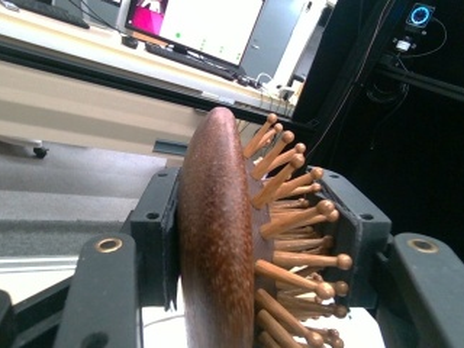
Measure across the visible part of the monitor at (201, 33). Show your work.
Actual size ≈ 55.5 cm
Edges: (141, 33), (251, 33)
Apparent size = 251 − 141 = 110 px
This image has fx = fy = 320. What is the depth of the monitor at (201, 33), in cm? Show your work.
Depth = focal length × actual size / apparent size = 320 × 55.5 / 110 = 161.5 cm
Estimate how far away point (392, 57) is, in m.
1.197
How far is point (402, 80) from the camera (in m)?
1.163
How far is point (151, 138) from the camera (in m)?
1.389
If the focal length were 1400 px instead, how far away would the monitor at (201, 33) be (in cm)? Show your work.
Depth = focal length × actual size / apparent size = 1400 × 55.5 / 110 = 706.4 cm
